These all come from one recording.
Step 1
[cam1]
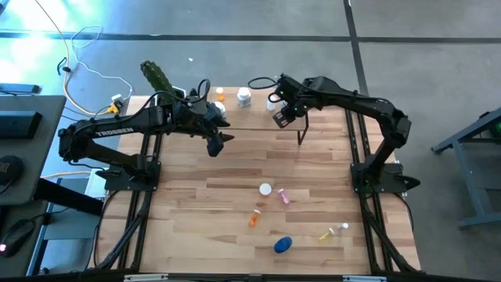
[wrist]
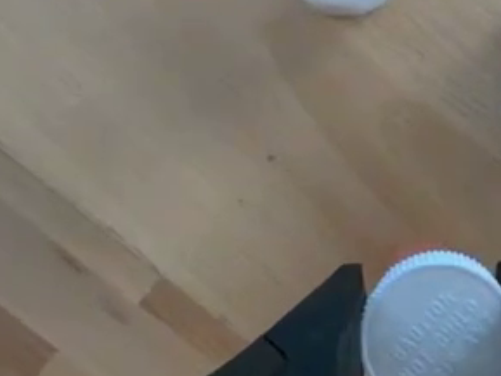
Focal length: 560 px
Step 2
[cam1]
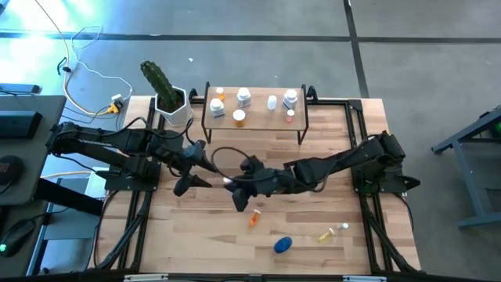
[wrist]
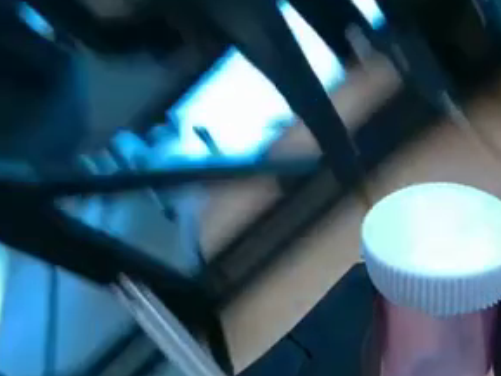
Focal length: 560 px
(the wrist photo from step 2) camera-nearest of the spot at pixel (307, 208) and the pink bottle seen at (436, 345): the pink bottle seen at (436, 345)
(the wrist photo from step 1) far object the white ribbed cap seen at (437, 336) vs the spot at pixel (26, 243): the spot at pixel (26, 243)
